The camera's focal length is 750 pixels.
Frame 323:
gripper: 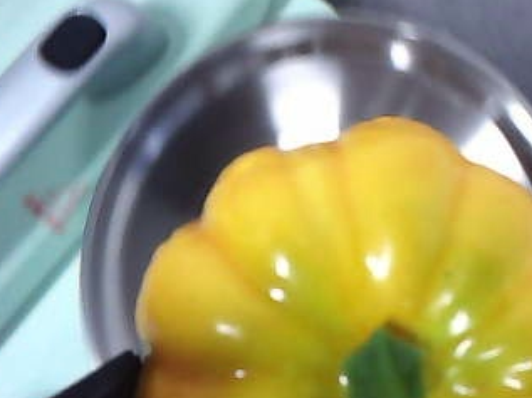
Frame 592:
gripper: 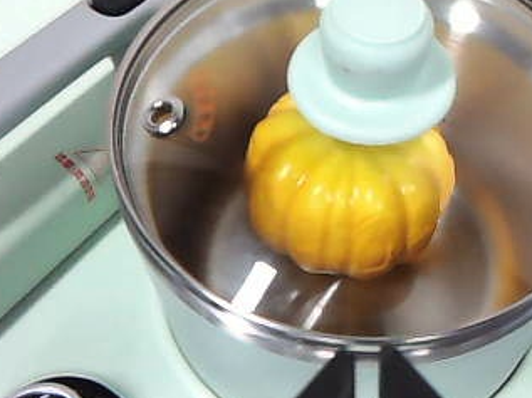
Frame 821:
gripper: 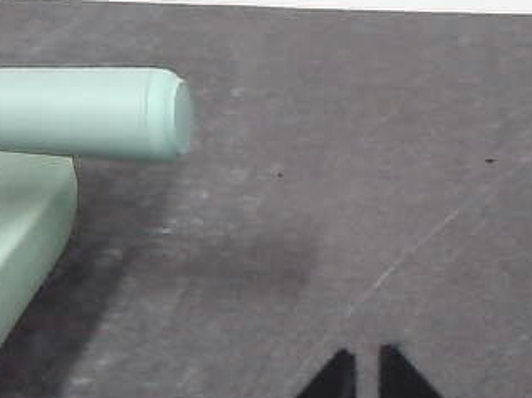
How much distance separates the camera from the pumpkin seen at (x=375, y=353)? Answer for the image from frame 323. 9.5 centimeters
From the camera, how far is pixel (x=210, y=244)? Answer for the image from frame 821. 38.6 centimeters
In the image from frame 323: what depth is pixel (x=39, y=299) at 31.8 centimeters
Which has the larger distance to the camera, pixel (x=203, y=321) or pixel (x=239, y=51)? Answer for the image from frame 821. Pixel (x=239, y=51)
